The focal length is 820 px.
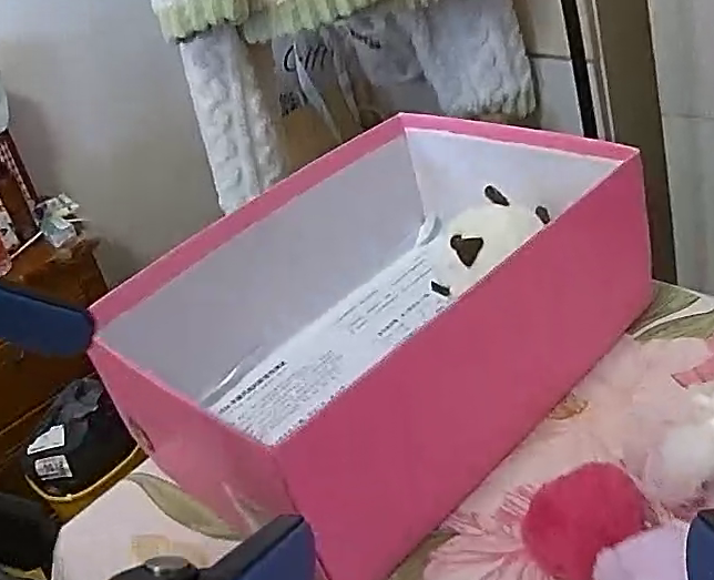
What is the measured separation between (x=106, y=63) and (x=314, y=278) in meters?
1.239

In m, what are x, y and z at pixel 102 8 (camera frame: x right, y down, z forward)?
(-0.535, -0.574, 1.573)

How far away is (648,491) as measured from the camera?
1.239ft

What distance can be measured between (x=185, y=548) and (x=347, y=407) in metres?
0.165

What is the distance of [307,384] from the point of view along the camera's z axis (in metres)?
0.533

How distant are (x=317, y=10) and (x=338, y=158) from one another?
0.631 m

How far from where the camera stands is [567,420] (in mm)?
444

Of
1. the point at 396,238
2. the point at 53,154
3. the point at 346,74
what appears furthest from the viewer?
the point at 346,74

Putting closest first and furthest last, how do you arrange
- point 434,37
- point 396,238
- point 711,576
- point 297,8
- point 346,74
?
point 711,576, point 396,238, point 297,8, point 434,37, point 346,74

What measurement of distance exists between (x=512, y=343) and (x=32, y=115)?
4.649ft

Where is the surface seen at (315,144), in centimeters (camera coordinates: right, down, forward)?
(-9.2, -30.7, 173.9)

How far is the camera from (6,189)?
4.482 feet

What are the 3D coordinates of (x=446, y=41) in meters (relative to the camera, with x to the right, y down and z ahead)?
(0.143, -0.426, 1.366)

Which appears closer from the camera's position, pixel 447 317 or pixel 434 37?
pixel 447 317

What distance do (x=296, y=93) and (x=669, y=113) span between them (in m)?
0.833

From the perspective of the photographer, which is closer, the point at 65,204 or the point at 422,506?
the point at 422,506

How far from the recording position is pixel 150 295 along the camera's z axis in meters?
0.496

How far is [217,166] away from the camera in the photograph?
1.237 metres

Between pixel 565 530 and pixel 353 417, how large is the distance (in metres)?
0.105

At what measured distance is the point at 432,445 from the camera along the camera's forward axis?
1.260 feet

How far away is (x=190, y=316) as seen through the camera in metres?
0.517

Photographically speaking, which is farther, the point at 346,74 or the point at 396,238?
the point at 346,74

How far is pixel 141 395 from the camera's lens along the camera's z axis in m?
0.415
